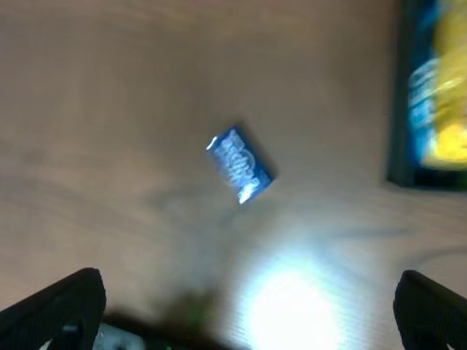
how much distance between gripper fingers and the blue Oreo packet at (242, 169)
Use centimeters. No need to be exact.
Answer:
Around 25 cm to the blue Oreo packet at (242, 169).
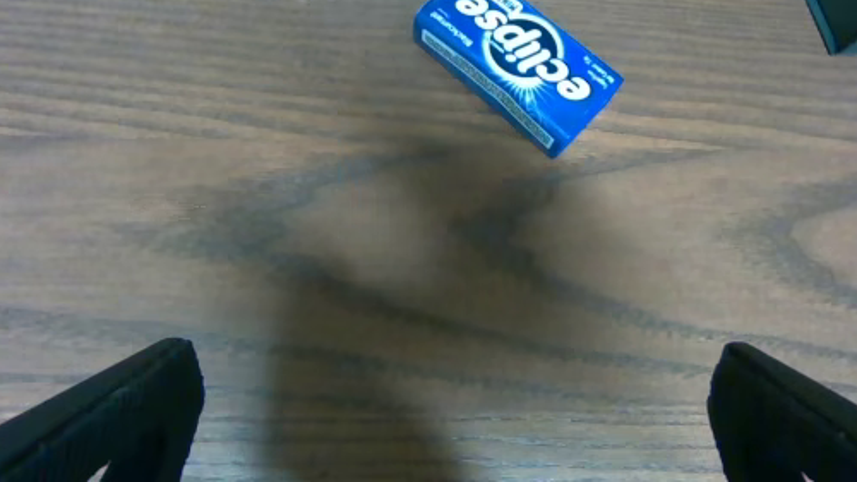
how much distance between gripper fingers and the blue Eclipse gum box at (509, 54)
Use centimeters. No need to be exact.
Answer:
Around 14 cm to the blue Eclipse gum box at (509, 54).
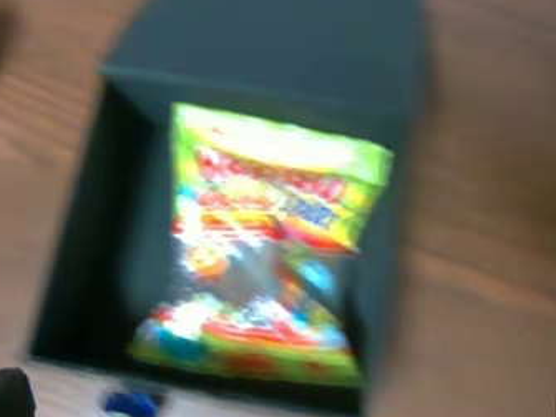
how much distance between gripper fingers and the Haribo bag at (279, 183)
Use centimeters. No need to be exact.
Answer:
Around 27 cm to the Haribo bag at (279, 183).
